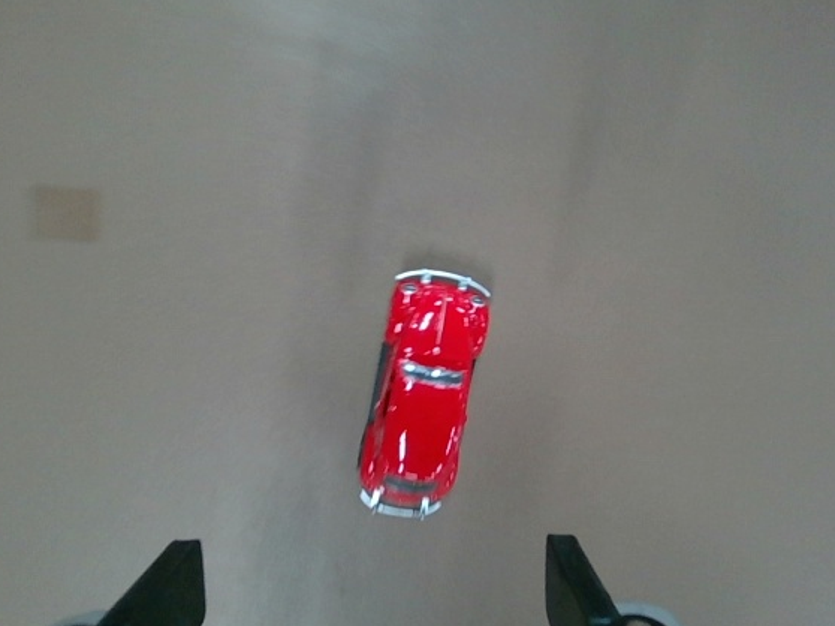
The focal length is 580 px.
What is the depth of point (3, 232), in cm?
25.0
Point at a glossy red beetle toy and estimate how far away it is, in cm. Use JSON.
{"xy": [437, 322], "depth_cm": 24.7}
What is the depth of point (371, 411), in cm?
27.0
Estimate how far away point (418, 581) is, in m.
0.291
